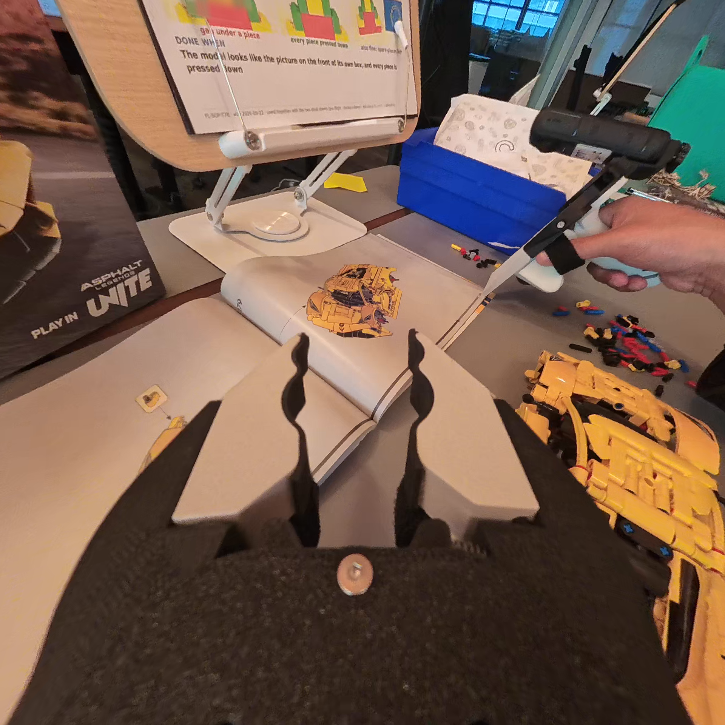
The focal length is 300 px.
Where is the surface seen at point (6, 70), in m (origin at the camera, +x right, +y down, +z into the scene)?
(-0.188, -0.154, 0.161)

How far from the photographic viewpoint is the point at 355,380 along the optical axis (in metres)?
0.234

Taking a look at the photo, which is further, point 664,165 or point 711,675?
point 664,165

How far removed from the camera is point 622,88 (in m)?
4.117

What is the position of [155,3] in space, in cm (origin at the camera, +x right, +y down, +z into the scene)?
(-12.5, -21.6, 18.3)

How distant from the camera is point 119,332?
261mm

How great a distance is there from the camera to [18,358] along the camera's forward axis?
0.708 ft

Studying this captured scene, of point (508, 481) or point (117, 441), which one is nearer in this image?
point (508, 481)

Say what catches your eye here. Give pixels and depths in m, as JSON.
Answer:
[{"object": "grey table", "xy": [490, 352], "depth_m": 0.316}, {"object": "yellow car model", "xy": [628, 463], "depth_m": 0.171}, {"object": "blue bin", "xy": [470, 187], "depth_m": 0.445}, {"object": "open instruction book", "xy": [353, 352], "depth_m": 0.242}]

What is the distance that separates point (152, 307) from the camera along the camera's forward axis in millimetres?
285

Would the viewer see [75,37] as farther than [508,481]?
Yes

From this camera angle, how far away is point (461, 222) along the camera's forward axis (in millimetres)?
487

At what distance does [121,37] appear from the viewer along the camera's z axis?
178 millimetres

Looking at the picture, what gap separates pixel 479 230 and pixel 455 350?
269 millimetres

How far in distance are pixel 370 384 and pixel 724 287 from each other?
30.3cm

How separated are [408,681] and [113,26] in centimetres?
30.9

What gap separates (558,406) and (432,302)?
0.587 feet

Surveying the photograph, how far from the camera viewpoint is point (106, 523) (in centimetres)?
6.0
